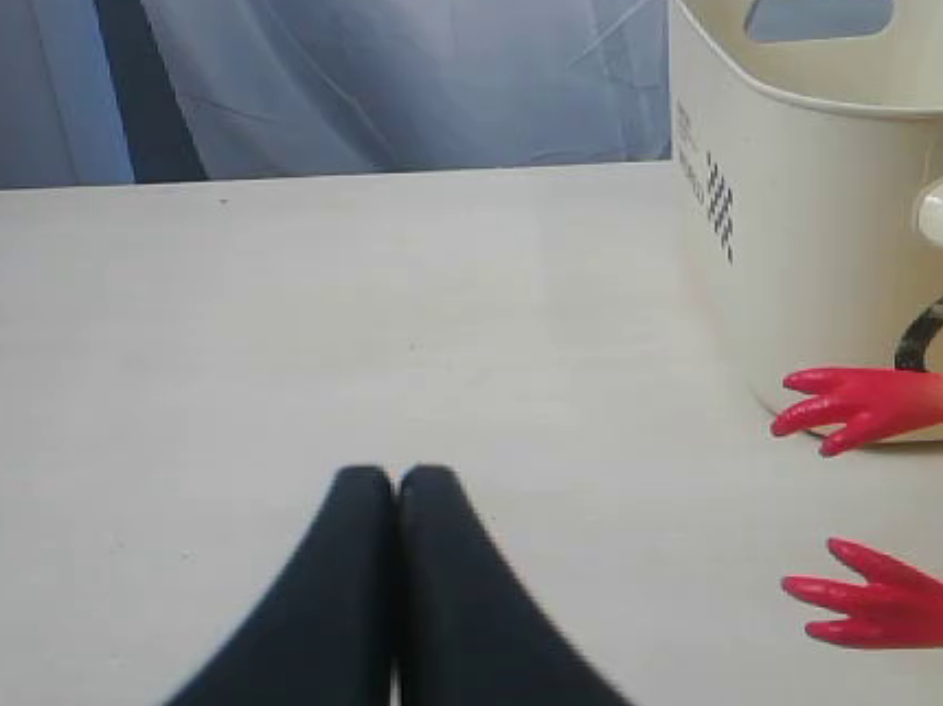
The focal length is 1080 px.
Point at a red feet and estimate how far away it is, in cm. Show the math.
Location: (904, 608)
Opposite edges: (878, 648), (900, 563)
Size in the image = sqrt((900 - 878)^2 + (648 - 563)^2) = 88 px
Real size ≈ 2.1 cm
Distance from the camera = focal length * real size / size in the image = 1080 * 2.1 / 88 = 25.8 cm
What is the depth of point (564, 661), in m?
0.08
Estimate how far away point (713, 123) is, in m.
0.44
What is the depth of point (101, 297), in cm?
58.7
